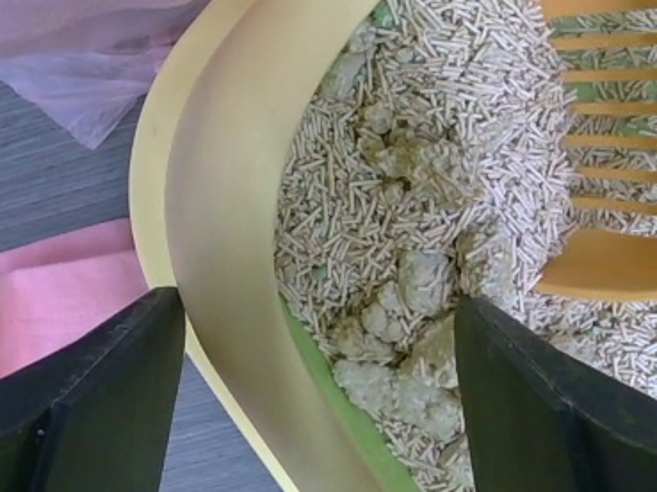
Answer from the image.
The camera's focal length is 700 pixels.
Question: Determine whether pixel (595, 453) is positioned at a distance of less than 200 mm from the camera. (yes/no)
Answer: yes

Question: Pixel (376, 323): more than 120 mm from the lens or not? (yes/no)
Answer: yes

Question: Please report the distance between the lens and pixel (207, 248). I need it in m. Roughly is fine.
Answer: 0.11 m

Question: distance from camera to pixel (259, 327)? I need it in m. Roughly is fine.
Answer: 0.12 m

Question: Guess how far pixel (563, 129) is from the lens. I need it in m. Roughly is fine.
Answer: 0.24 m

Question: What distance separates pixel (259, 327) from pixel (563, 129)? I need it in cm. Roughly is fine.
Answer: 17 cm

